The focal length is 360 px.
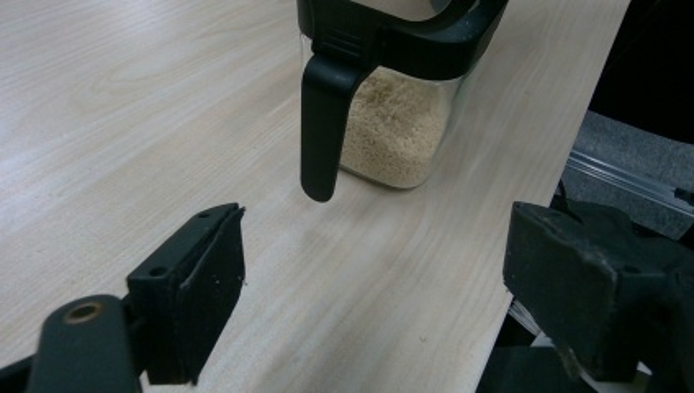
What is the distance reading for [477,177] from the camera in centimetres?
19.0

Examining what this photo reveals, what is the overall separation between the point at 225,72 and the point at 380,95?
0.140m

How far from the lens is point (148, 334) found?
6.5cm

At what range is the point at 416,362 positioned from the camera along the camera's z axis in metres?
0.130

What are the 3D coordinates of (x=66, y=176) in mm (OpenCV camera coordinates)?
(-138, -10, 173)

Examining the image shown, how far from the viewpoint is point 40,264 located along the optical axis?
0.474 feet

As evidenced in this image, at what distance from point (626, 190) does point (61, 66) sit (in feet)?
3.926

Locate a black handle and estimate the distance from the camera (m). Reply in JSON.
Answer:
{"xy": [321, 123], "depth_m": 0.125}

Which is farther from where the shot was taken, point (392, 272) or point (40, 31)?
point (40, 31)

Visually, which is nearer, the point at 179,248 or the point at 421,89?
the point at 179,248

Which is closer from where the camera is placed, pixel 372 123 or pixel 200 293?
pixel 200 293

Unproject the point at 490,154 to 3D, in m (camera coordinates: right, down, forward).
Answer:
(0.083, -0.023, 0.201)

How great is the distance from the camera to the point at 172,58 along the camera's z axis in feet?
0.798

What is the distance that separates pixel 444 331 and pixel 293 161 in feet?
0.363

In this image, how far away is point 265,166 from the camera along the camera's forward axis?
18.6cm

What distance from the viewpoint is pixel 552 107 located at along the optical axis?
0.234m

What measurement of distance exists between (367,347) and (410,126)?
0.295 feet

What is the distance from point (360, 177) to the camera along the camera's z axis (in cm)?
18.5
